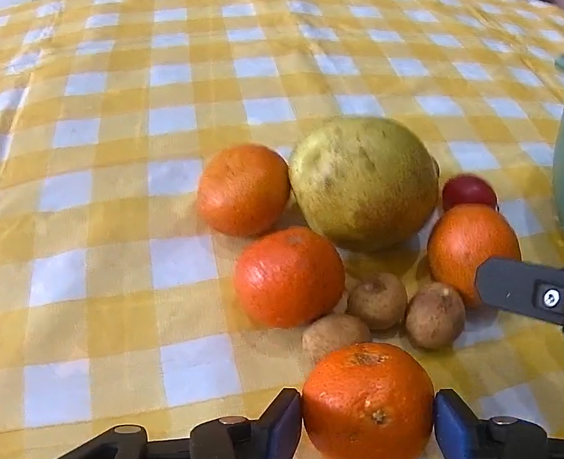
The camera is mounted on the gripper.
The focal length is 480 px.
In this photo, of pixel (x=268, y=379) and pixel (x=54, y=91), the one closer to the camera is pixel (x=268, y=379).
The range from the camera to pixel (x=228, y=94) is thirteen inches.
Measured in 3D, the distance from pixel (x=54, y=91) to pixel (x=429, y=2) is sixteen inches.
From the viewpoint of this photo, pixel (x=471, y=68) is fifteen inches away.
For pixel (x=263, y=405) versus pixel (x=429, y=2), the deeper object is pixel (x=429, y=2).
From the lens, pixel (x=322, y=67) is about fourteen inches away.
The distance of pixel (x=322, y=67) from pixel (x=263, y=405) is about ten inches.
